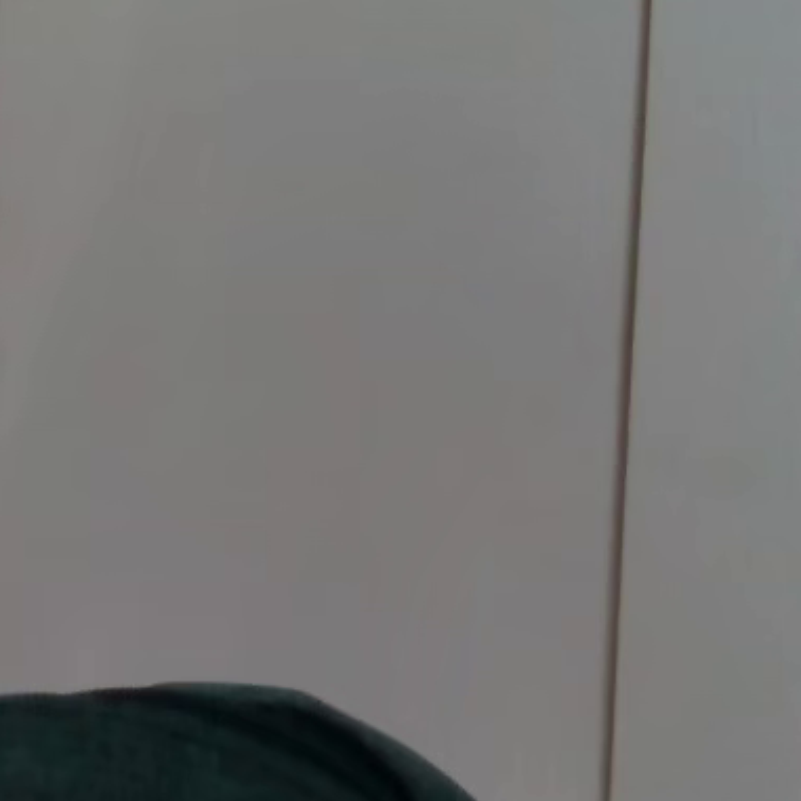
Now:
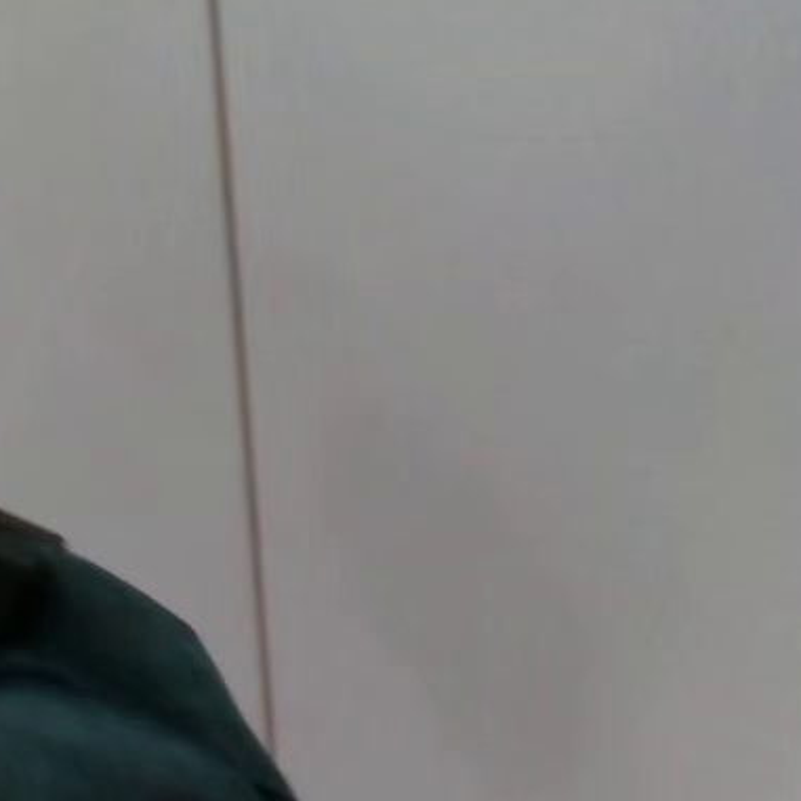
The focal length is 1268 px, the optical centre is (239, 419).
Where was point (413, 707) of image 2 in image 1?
out of view
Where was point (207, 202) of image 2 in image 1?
[597, 330]
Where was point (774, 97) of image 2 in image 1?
out of view
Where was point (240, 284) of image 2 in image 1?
[622, 421]
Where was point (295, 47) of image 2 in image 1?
[724, 179]
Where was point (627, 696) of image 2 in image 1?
out of view
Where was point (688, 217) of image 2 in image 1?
out of view
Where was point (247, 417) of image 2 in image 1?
[609, 563]
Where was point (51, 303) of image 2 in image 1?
[408, 410]
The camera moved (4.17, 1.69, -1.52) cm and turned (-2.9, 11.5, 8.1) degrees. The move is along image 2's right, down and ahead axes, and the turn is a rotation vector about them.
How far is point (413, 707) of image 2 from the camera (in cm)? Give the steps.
Match in image 1: out of view, so can't triangulate
Depth: about 48.9 cm
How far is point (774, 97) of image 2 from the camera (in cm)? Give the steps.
Match in image 1: out of view, so can't triangulate
Depth: about 41.3 cm
